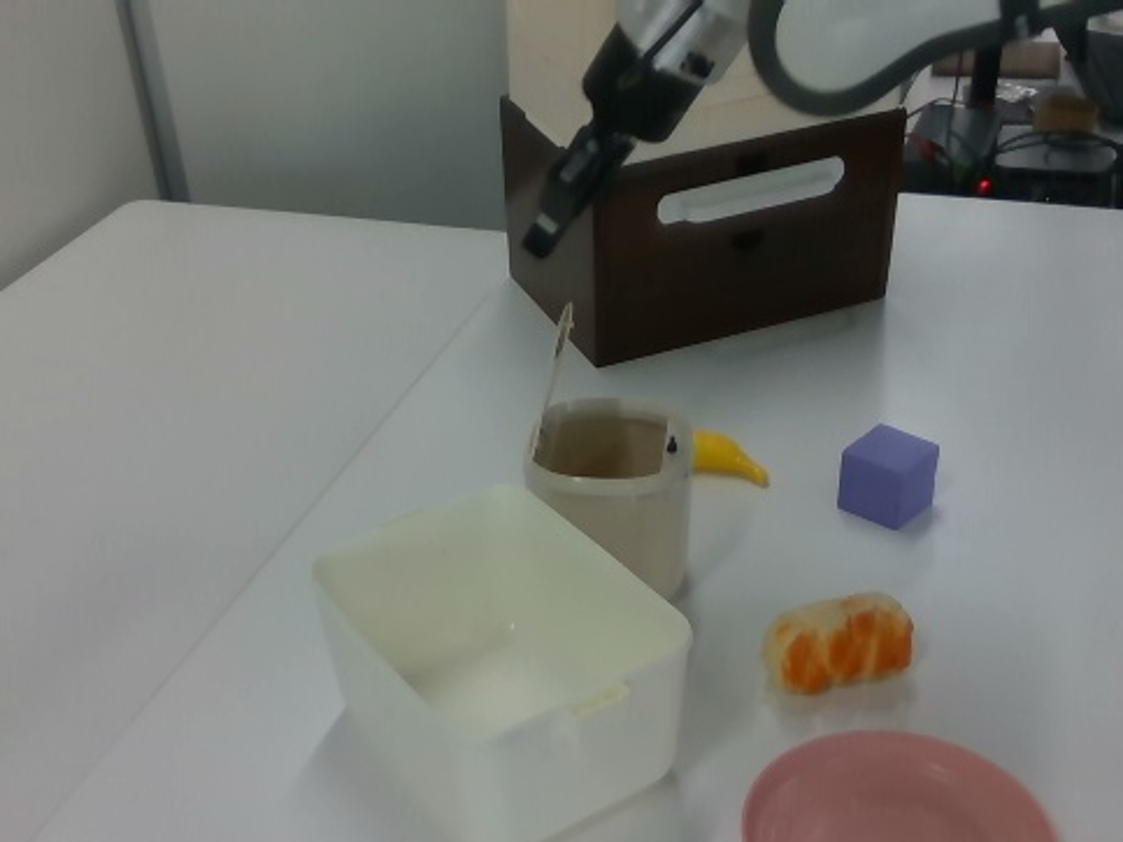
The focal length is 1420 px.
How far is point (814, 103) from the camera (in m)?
0.85
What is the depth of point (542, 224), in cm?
107.1
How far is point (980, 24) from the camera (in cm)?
80.6
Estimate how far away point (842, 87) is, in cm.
83.5
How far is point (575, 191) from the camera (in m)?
1.00
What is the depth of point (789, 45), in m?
0.83
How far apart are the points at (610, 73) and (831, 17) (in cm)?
19.8
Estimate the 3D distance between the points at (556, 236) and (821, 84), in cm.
28.5
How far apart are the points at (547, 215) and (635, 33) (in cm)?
16.0
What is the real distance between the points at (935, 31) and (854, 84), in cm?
5.2
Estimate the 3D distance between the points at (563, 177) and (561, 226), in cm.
8.0
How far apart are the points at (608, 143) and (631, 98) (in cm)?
3.5
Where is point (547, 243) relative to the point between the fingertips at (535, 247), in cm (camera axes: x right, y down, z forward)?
0.8, 0.0, -1.4
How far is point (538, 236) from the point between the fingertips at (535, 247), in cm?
1.9
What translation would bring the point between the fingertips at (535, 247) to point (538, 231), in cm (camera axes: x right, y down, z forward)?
0.1, -0.7, -2.2
